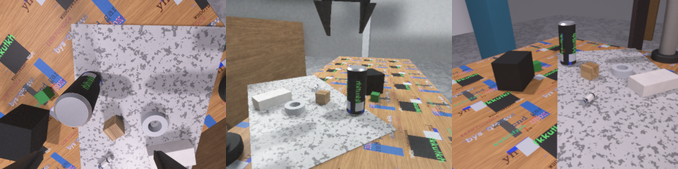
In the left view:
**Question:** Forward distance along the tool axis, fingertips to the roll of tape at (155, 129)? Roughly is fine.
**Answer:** Roughly 22 centimetres

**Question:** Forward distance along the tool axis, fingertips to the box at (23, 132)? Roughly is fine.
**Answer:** Roughly 16 centimetres

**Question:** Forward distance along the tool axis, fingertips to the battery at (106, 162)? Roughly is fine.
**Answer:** Roughly 24 centimetres

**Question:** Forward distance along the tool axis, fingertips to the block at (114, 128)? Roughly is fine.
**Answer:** Roughly 19 centimetres

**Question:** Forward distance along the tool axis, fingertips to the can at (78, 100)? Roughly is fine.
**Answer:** Roughly 8 centimetres

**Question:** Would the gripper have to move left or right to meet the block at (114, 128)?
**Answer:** Right

